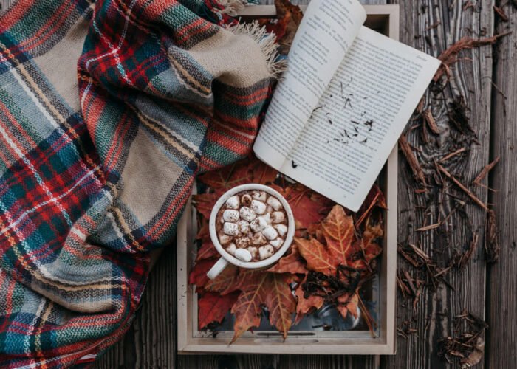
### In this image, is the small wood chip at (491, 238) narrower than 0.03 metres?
yep

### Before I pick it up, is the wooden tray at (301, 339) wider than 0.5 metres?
nope

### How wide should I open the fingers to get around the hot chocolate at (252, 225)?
To grasp the hot chocolate at (252, 225), the gripper must open about 0.077 metres.

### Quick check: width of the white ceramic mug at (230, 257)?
The white ceramic mug at (230, 257) measures 0.088 metres across.

